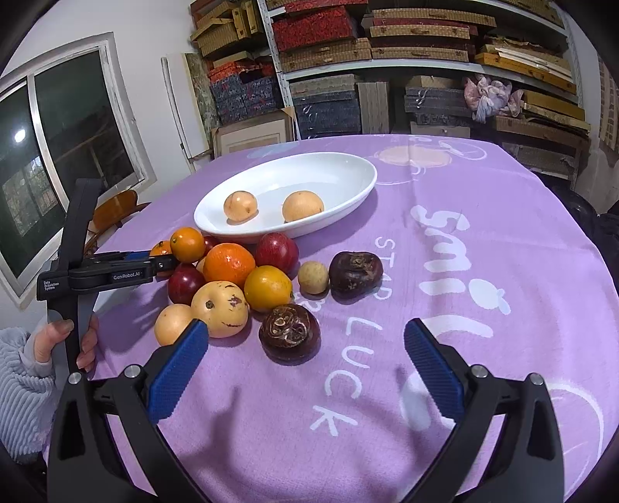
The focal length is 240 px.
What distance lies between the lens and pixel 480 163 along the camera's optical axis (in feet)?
1.180

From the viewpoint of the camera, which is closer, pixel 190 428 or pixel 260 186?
pixel 190 428

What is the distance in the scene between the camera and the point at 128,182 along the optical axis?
1.140m

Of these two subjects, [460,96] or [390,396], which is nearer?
[390,396]

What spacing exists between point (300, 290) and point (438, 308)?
0.116 metres

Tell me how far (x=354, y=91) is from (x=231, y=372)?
55.93 inches

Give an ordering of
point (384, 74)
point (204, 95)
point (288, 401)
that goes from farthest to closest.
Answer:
point (204, 95)
point (384, 74)
point (288, 401)

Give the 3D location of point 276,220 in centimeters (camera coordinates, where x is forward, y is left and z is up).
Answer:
(29.2, 3.7, 4.2)

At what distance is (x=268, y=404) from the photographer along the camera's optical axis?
0.429 feet

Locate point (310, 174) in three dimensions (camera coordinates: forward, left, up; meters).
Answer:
(0.391, -0.007, 0.137)

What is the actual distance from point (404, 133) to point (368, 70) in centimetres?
44.5

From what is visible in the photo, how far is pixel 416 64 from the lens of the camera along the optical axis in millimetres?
833

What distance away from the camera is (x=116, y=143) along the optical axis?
103.3 cm

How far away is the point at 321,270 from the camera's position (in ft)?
0.614

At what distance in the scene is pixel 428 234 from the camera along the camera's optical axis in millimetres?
223

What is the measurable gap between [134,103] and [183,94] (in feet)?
1.256

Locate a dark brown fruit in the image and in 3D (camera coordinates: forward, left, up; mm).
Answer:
(289, 333), at (149, 11, -51)

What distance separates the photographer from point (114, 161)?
111.3 cm
